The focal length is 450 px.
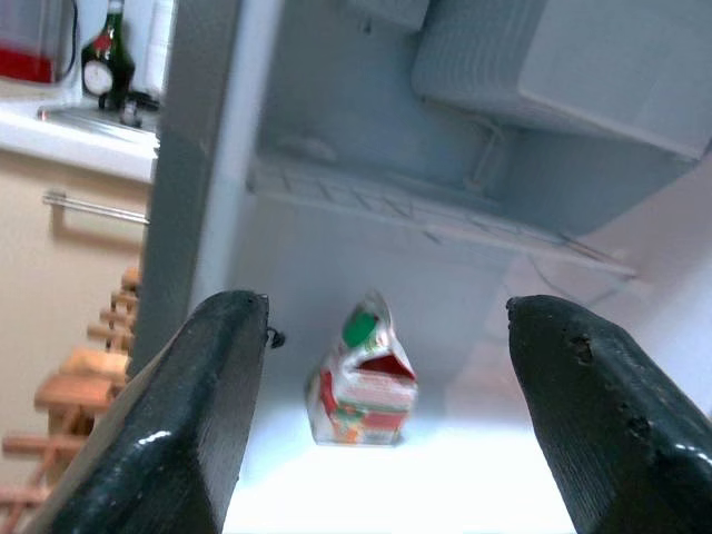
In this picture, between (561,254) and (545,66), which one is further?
(561,254)

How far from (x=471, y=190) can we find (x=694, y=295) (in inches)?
11.36

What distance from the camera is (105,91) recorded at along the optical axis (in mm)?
911

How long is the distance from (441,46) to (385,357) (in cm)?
30.4

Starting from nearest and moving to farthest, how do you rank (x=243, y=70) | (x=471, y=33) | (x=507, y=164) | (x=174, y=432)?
(x=174, y=432) < (x=243, y=70) < (x=471, y=33) < (x=507, y=164)

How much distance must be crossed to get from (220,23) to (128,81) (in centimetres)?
89.6

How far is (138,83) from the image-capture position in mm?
918

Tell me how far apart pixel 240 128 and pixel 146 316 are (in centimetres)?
10.3

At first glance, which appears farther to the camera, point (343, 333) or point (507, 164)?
point (507, 164)

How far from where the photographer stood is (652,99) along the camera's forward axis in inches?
13.25

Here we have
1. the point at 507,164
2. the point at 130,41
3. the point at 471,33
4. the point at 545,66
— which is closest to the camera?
the point at 545,66

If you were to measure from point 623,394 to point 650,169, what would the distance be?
41.6 centimetres

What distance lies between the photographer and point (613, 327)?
0.075m

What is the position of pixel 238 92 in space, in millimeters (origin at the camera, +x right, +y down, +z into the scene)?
(-46, -64, 171)

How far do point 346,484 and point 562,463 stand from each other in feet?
0.978

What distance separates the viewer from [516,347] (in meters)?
0.100

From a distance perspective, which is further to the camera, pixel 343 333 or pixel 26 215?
pixel 26 215

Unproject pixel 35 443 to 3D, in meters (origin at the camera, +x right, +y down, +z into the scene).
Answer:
(-0.245, 0.138, 0.337)

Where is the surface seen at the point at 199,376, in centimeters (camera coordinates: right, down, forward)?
(-2.3, 1.6, 6.4)

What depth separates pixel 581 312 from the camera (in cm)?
8.1

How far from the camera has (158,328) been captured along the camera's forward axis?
0.708 ft

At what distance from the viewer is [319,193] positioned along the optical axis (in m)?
0.334

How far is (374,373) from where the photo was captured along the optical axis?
0.342m
